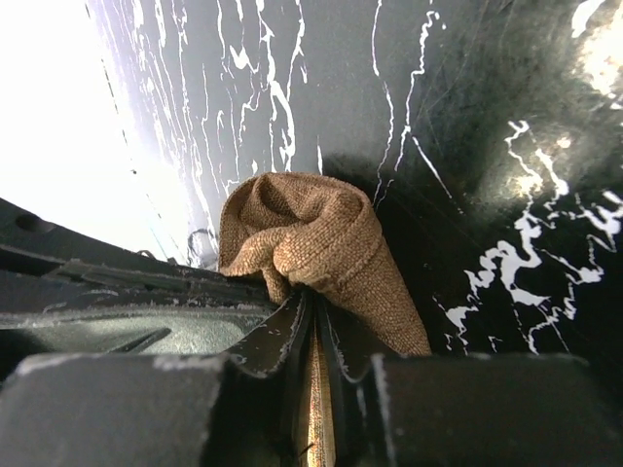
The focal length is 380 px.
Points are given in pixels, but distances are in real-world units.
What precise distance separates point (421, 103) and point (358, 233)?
0.113 feet

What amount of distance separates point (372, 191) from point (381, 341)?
0.048 meters

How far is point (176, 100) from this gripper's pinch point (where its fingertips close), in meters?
0.179

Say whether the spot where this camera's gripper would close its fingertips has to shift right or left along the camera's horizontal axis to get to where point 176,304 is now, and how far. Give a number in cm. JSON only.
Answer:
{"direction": "left", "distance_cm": 3.8}

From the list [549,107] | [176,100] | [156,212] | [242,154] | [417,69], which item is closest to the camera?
[549,107]

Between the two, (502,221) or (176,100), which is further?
(176,100)

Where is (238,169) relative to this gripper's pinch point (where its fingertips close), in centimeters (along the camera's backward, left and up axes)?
(-5.4, 3.9, 5.5)

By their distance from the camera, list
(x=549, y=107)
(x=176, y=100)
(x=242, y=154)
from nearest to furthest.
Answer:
(x=549, y=107) < (x=242, y=154) < (x=176, y=100)

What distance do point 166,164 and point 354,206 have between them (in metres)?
0.301

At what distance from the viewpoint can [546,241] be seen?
0.243ft

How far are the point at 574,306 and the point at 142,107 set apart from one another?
382mm

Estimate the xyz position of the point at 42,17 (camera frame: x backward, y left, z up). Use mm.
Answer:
(-452, 327, 263)

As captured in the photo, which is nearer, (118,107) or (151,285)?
(151,285)

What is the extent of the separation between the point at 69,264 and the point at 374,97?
97mm

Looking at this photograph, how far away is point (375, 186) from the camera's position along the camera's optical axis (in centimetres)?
11.2

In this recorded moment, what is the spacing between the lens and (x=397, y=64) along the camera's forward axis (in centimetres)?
8.9

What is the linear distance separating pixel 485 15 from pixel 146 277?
10.6 cm

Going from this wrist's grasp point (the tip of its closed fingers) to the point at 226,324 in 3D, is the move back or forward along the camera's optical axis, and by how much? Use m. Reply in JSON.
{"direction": "back", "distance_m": 0.039}

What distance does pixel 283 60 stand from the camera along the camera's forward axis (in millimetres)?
129

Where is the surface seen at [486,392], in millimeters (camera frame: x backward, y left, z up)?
(-31, -14, -13)

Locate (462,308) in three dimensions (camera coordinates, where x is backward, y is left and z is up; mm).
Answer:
(-100, -39, -19)

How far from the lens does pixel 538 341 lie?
0.083 meters

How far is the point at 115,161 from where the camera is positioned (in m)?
0.618

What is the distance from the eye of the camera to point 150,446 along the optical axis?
33 millimetres

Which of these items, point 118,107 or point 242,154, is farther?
point 118,107

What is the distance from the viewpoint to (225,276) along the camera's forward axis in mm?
120

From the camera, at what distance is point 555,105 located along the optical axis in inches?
2.52
